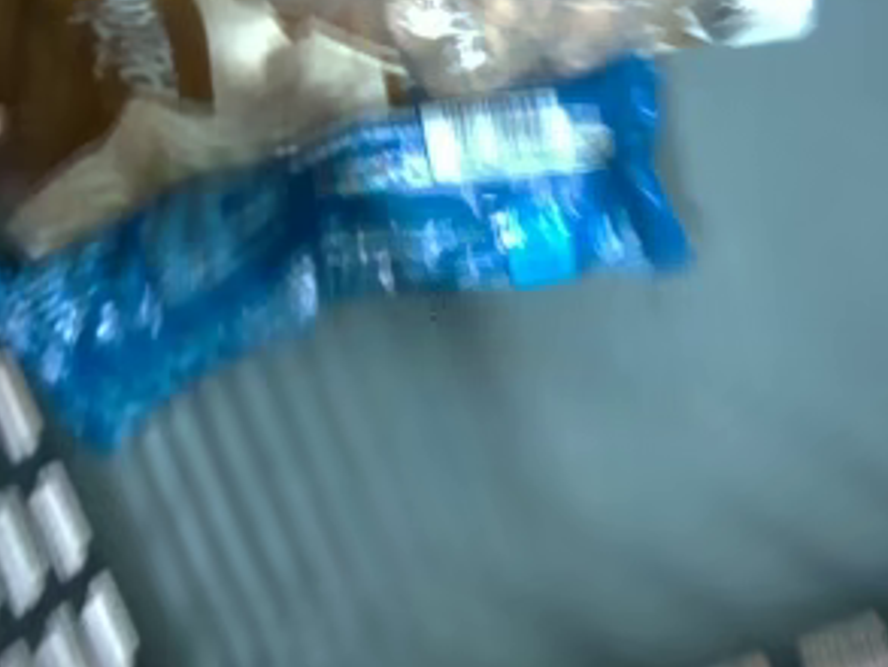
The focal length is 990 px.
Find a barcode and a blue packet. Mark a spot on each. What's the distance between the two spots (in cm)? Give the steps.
Barcode: at (498, 137), depth ≈ 26.8 cm
Blue packet: at (480, 195), depth ≈ 27.3 cm
Offset in the image plane ≈ 1.6 cm
Depth offset = 27.3 - 26.8 = 0.5 cm
Distance = sqrt(offset in the image plane^2 + depth offset^2) = sqrt(1.6^2 + 0.5^2) = 1.7 cm
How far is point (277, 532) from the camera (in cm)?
30.9
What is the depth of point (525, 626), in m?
0.310
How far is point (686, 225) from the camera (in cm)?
30.2
